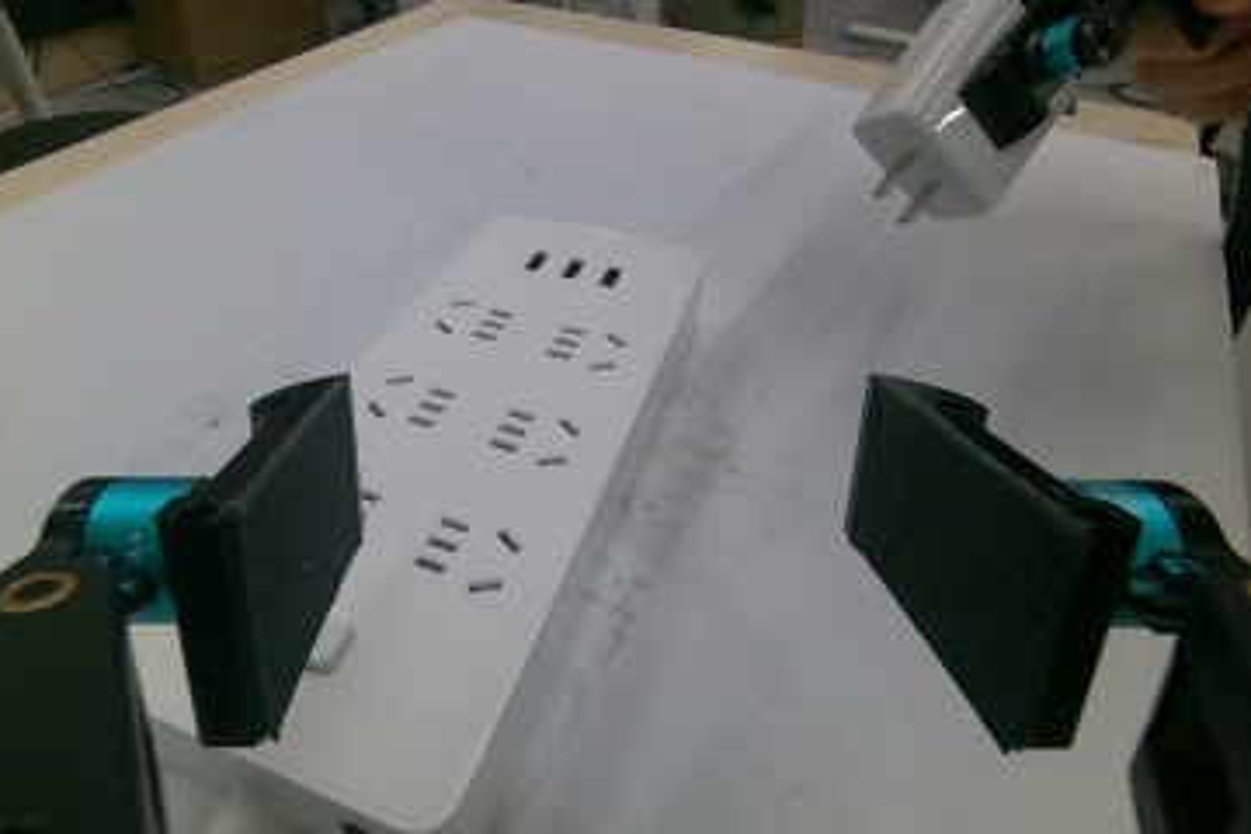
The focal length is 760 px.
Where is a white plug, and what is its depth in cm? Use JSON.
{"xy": [919, 130], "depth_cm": 21.7}
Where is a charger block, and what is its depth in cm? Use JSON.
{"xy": [516, 377], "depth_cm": 22.7}
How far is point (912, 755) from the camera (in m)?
0.173
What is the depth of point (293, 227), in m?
0.351
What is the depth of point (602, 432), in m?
0.209
